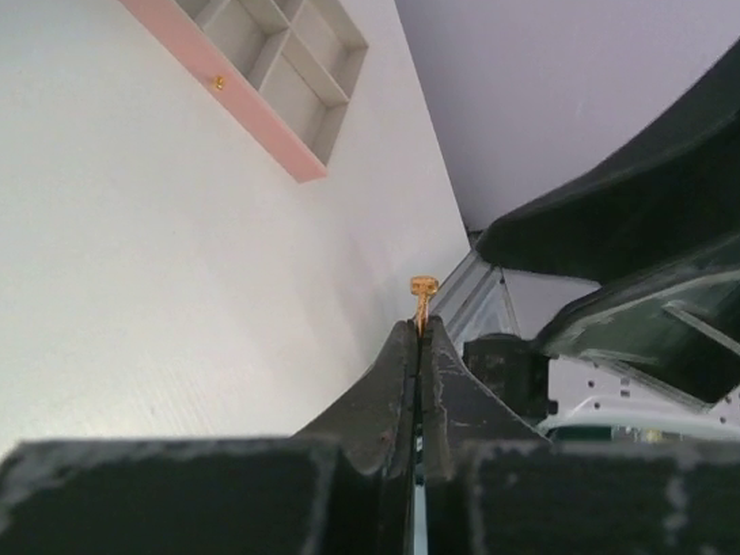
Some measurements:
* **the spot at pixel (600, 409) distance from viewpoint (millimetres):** 467
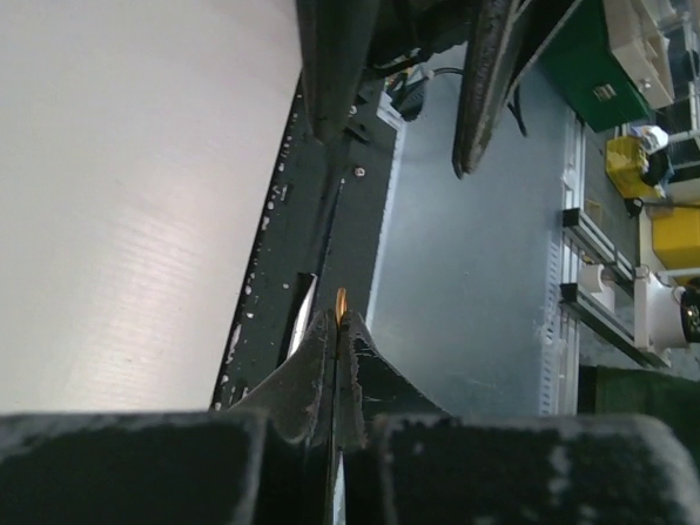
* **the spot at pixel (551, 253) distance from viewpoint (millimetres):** 732
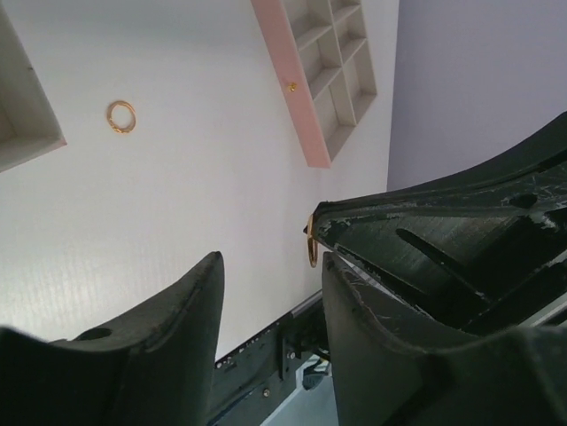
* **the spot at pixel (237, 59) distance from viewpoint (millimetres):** 346
